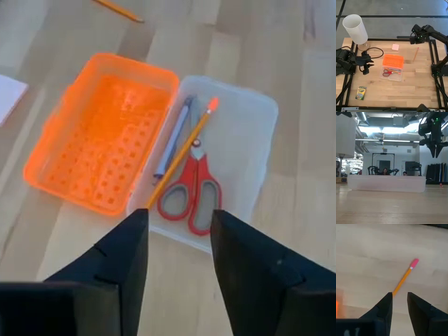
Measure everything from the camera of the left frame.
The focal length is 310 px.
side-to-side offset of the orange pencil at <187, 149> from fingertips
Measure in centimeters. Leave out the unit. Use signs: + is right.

3.4

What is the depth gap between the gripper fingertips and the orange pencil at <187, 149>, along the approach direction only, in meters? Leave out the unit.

0.290

